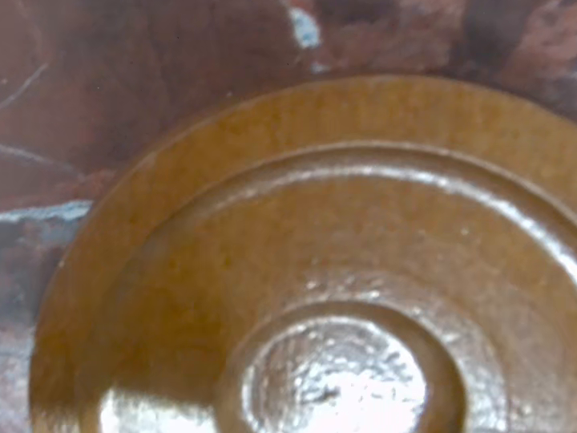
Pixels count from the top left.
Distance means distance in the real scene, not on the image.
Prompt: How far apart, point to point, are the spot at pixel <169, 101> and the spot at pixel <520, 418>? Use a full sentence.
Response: The distance from the spot at pixel <169, 101> to the spot at pixel <520, 418> is 7.6cm.

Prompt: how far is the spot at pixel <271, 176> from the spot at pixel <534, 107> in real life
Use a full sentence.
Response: Taking depth into account, the spot at pixel <534, 107> and the spot at pixel <271, 176> are 3.6cm apart.

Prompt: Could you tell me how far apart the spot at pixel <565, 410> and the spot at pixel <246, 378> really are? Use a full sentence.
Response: The straight-line distance between the spot at pixel <565, 410> and the spot at pixel <246, 378> is 5.0cm.

